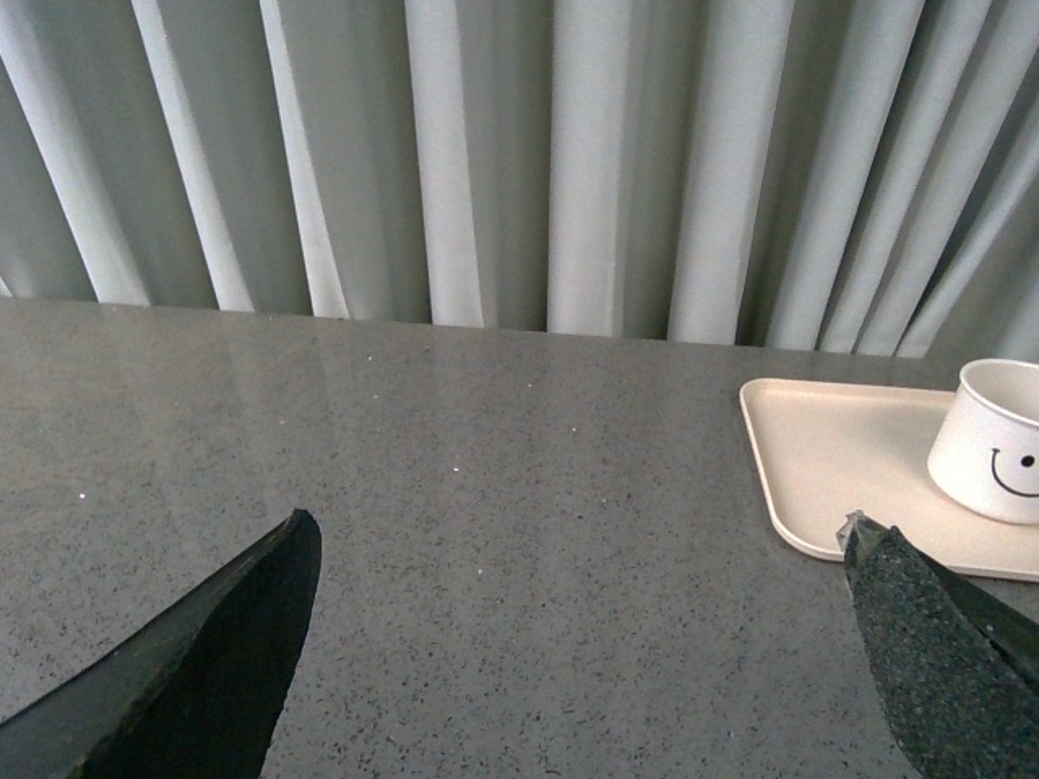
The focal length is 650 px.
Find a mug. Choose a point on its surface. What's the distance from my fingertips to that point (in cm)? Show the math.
Where the fingertips would meet: at (575, 536), depth ≈ 10.2 cm
Mug: at (982, 461), depth ≈ 42.2 cm
Forward = object depth - fingertip depth = 42.2 - 10.2 = 32.0 cm
Right of the fingertips ≈ 29.7 cm
Down from the fingertips ≈ 2.0 cm
Total distance = √(forward² + right² + down²) = √(32.0² + 29.7² + 2.0²) = 43.7 cm
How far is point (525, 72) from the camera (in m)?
0.587
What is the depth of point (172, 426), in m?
0.543
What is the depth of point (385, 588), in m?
0.391
